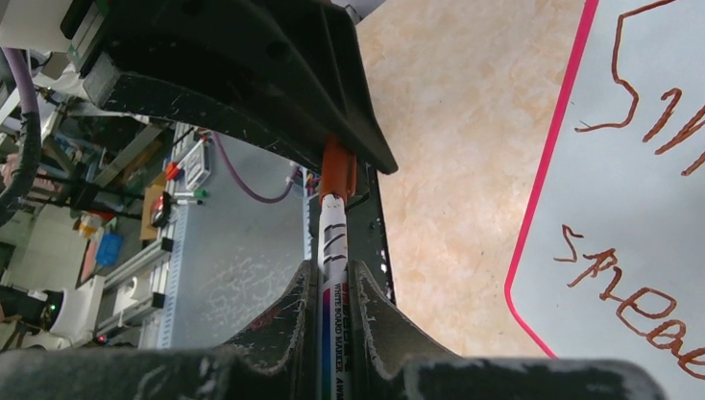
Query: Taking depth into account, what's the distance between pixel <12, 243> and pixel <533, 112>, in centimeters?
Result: 521.5 cm
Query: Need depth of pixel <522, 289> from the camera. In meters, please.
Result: 0.317 m
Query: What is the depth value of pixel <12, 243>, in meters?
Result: 4.126 m
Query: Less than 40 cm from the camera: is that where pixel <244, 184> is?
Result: nope
